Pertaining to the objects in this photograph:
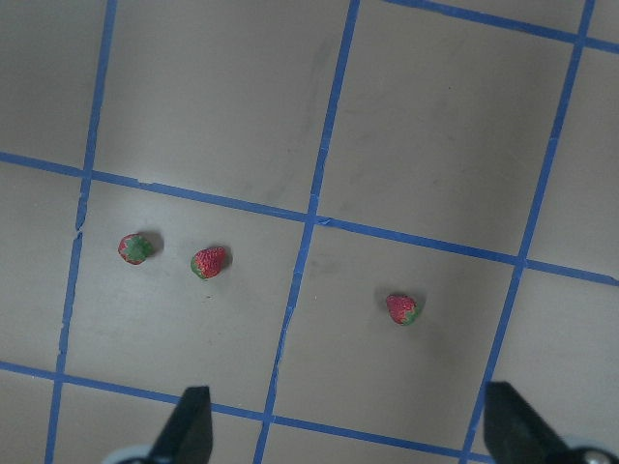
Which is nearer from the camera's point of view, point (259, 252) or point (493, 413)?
point (493, 413)

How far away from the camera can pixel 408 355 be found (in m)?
0.51

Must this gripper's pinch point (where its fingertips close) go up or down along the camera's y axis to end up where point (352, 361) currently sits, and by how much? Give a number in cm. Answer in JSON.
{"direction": "down", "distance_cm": 8.8}

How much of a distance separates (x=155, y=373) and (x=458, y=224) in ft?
1.25

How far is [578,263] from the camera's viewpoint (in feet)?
1.63

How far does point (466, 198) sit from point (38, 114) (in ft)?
1.52

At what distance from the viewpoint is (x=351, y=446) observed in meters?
0.53

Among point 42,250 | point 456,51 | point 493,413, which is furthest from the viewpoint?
point 42,250

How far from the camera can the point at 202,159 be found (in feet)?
1.57

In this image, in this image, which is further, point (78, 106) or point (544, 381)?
point (544, 381)

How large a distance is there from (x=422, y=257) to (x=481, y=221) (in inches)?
2.92

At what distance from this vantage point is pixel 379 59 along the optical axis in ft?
1.52

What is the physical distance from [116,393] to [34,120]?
316mm

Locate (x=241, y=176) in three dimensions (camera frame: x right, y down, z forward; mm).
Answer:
(-74, -61, 481)

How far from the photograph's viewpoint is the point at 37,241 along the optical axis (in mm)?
491

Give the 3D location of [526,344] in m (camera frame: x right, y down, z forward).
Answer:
(0.246, 0.127, 0.510)

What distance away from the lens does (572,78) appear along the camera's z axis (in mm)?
465

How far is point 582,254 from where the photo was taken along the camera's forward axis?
49.4cm

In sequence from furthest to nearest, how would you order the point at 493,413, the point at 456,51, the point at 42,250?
1. the point at 42,250
2. the point at 456,51
3. the point at 493,413

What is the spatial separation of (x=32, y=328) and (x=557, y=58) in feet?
2.10

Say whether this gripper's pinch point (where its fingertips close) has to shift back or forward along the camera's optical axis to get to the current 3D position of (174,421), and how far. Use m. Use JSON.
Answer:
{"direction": "back", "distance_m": 0.038}

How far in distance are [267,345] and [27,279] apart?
0.28m

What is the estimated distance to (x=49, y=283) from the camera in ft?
1.63

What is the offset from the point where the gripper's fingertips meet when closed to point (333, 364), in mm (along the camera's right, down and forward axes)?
(13, 93, 353)

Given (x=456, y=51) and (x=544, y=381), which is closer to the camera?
(x=456, y=51)

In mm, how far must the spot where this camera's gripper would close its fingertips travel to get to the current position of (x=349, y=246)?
337

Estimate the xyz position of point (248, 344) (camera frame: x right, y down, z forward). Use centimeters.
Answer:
(-7.1, 12.6, 51.0)
